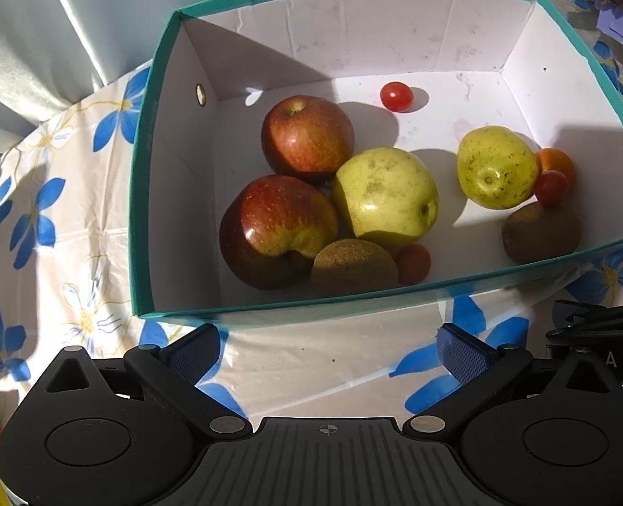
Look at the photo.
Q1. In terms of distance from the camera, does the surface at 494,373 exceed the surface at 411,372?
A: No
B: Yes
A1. A

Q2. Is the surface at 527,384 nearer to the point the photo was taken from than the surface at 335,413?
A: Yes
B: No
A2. A

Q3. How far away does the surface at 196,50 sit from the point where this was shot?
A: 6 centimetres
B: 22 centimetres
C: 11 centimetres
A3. B

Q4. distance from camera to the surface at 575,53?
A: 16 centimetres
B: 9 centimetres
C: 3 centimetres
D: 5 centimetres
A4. A

